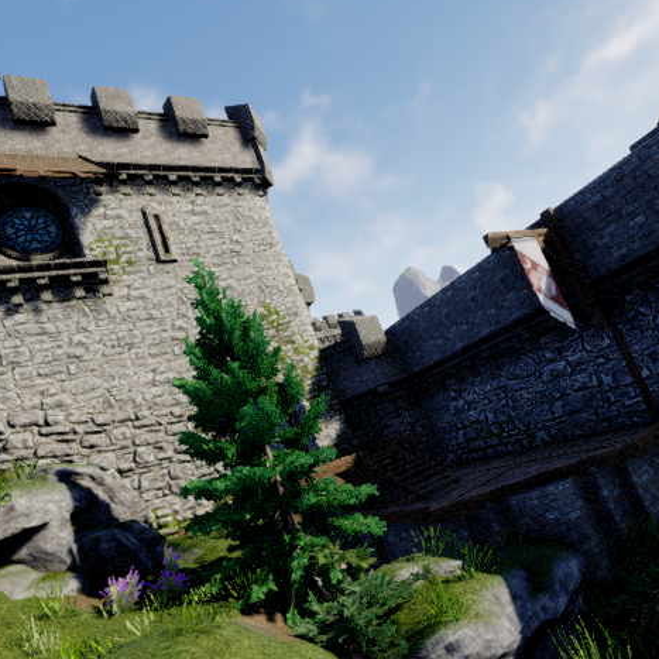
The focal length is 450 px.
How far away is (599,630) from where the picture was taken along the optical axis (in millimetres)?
8436

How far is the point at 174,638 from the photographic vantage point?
5.35 m

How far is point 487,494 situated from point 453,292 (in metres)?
8.56

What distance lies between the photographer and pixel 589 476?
11.0 metres

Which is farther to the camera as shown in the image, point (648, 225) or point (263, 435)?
point (648, 225)

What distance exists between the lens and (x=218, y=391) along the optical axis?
31.2 feet

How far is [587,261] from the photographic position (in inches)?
521

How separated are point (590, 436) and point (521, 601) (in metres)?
8.31

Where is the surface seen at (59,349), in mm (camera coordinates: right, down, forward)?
(-9274, 770, 16171)

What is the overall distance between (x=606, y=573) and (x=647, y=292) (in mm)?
7588

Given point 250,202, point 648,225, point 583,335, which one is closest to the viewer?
point 648,225

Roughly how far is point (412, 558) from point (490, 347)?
31.3 ft

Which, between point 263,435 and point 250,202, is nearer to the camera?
point 263,435

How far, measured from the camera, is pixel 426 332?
19326 millimetres

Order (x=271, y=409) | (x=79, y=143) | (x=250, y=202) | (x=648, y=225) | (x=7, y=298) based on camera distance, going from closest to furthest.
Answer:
(x=271, y=409) < (x=648, y=225) < (x=7, y=298) < (x=79, y=143) < (x=250, y=202)

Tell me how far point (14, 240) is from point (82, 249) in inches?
97.1

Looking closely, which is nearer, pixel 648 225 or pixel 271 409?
pixel 271 409

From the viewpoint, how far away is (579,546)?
1039cm

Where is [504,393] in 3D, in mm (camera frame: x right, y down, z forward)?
(6783, 2502, 16929)

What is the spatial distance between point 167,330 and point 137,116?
9.83 metres

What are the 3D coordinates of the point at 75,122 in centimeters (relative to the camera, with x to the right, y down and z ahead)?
(-1014, -822, 1954)

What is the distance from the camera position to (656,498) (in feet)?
36.5

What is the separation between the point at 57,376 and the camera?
15.8m
